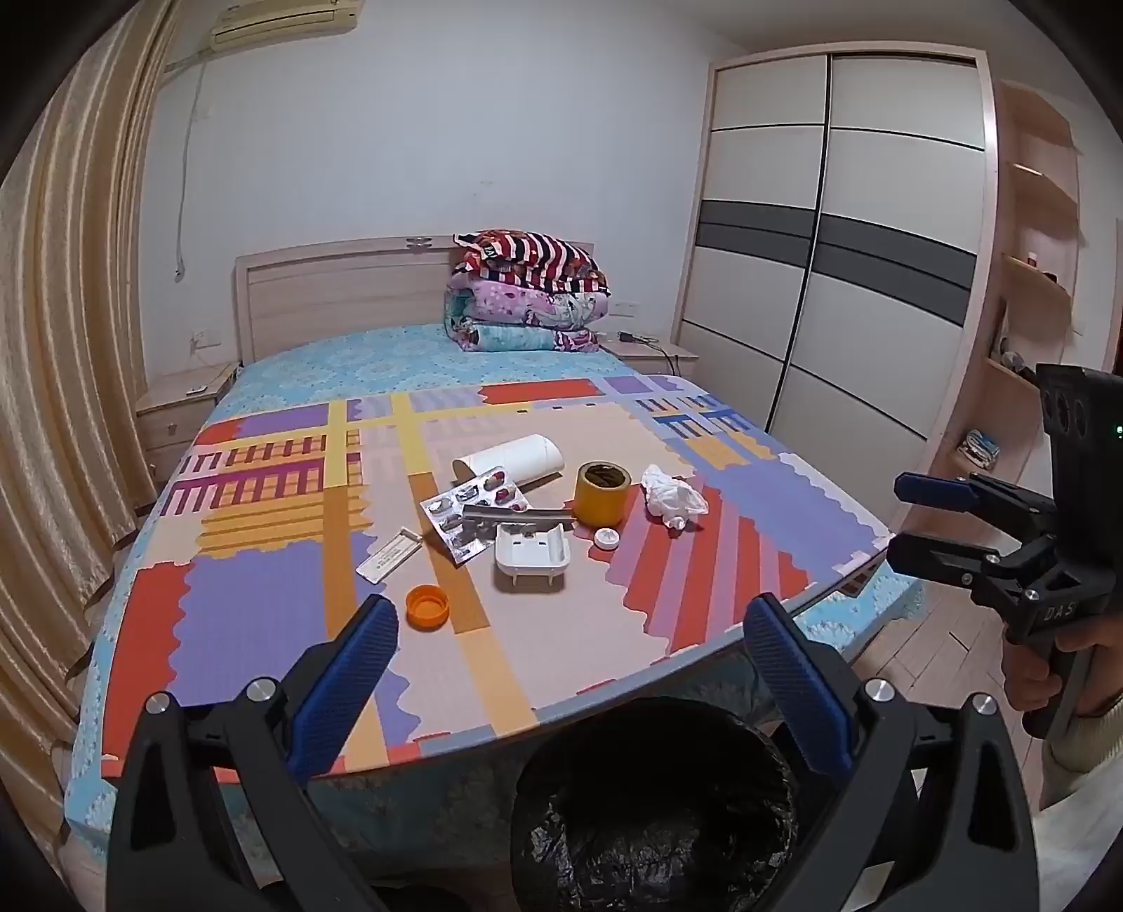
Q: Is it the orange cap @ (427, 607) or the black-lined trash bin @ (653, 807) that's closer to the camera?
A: The orange cap
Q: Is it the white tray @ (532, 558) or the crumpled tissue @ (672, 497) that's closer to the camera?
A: The white tray
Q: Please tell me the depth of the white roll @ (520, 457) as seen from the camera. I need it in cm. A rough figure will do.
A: 41 cm
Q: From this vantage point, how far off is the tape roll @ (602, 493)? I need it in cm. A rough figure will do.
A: 37 cm
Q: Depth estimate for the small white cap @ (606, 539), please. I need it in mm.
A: 360 mm
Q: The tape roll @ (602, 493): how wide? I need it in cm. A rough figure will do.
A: 5 cm
